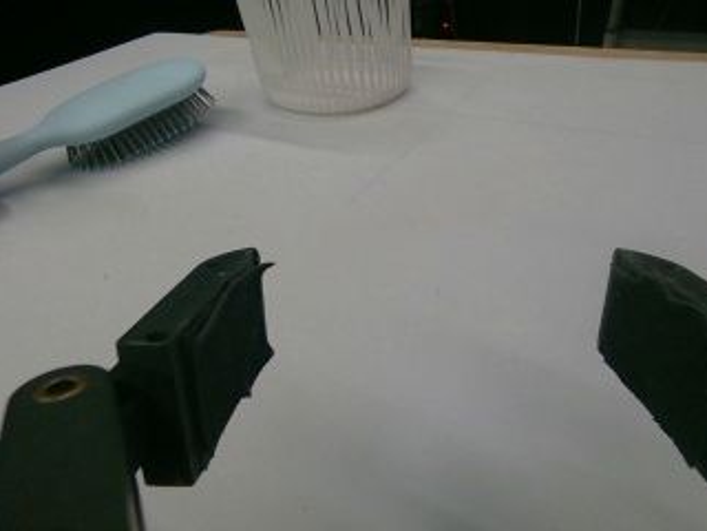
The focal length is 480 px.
Query: From where this photo was taken, how far away is point x=462, y=503? I need it in cm.
Result: 13.2 centimetres
Query: Between point x=144, y=377 and point x=655, y=182, which is at greater depth?
Result: Point x=655, y=182
Query: Along the camera's depth axis, how much farther is point x=80, y=271 than point x=279, y=412? I need it in cm.
Result: 8.4 centimetres
Query: What's the distance between point x=80, y=271 and point x=370, y=226? I need it in cm.
Result: 14.6 centimetres
Query: Can you estimate how far point x=655, y=182 is from point x=701, y=178? I need it in cm.
Result: 2.4 centimetres
